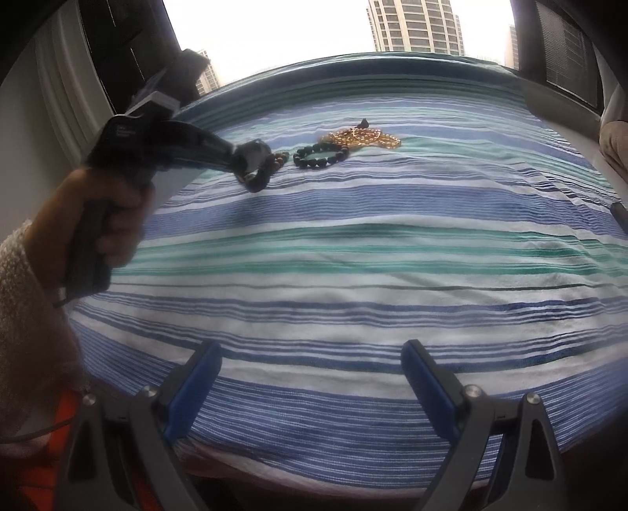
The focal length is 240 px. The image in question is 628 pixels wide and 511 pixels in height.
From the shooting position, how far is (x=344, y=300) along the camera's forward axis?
15.8 centimetres

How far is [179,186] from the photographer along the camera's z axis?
0.364m

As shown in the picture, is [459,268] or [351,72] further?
[351,72]

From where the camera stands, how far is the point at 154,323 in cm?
18.1

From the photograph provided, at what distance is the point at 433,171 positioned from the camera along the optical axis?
0.235 meters

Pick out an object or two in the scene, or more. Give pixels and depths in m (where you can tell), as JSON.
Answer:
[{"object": "fuzzy cream sleeve", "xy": [23, 298]}, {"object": "watch", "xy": [255, 177], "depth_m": 0.236}]

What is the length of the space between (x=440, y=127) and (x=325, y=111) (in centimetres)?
27.5

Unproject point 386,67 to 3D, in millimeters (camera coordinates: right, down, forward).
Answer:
(227, -581, 515)

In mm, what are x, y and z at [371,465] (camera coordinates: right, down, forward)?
(31, 102, 87)

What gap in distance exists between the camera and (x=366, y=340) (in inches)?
5.42

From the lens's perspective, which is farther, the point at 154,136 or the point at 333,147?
the point at 333,147

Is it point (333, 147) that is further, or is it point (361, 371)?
point (333, 147)

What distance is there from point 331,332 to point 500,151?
34.7cm

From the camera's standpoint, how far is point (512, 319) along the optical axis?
4.57 inches

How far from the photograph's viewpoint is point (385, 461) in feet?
0.286

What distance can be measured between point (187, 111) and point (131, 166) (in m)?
0.723

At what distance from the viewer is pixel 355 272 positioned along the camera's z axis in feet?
0.557

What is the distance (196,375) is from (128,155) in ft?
0.530
